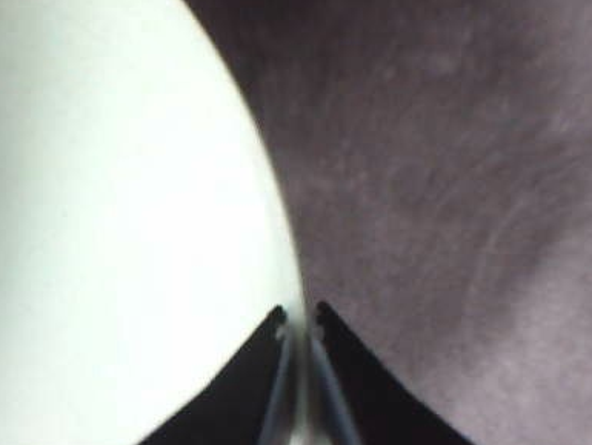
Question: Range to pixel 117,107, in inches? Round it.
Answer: 6

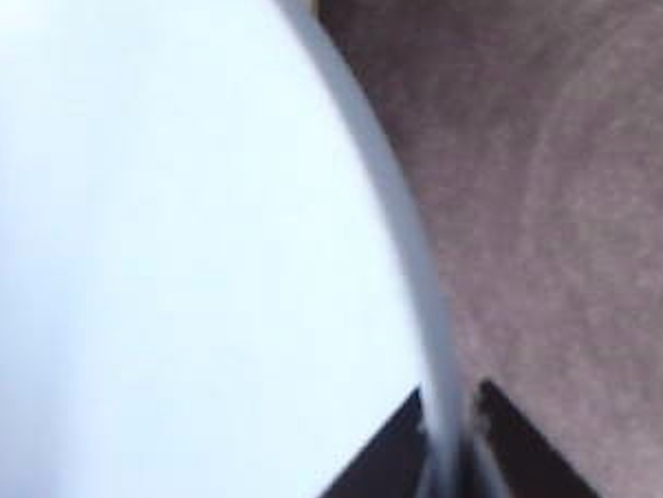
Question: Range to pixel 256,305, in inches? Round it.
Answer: 7

